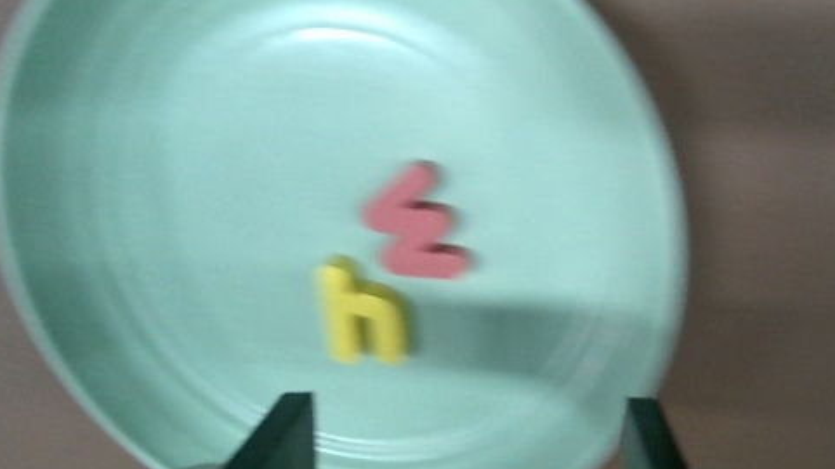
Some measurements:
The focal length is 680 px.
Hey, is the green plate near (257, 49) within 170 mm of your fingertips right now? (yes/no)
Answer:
Yes
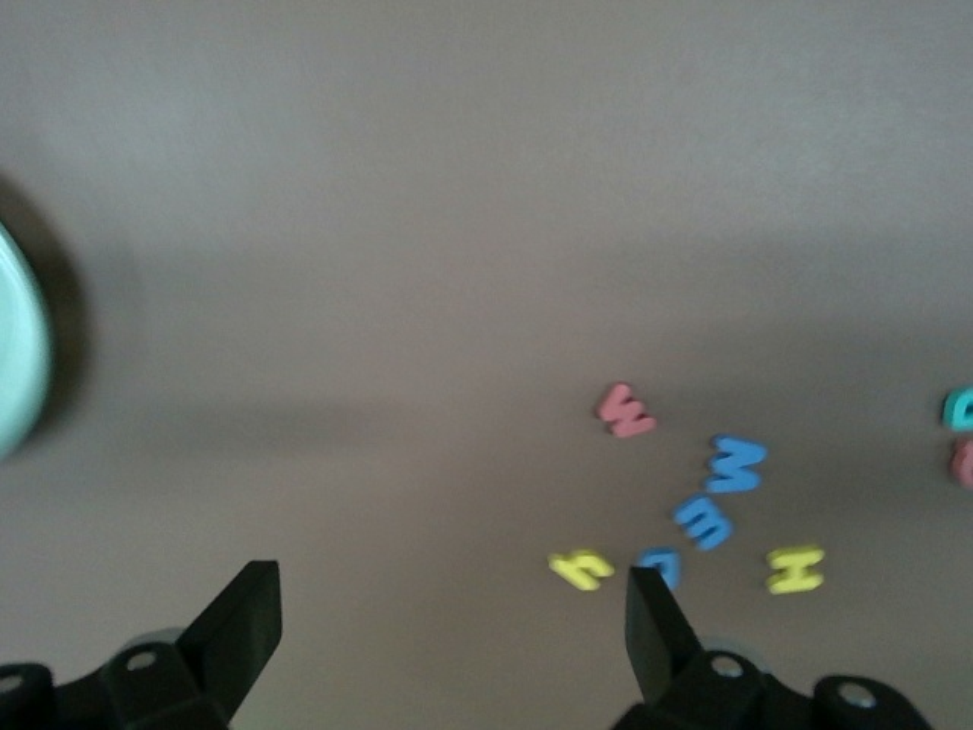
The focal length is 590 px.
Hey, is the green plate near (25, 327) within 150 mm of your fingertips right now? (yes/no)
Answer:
No
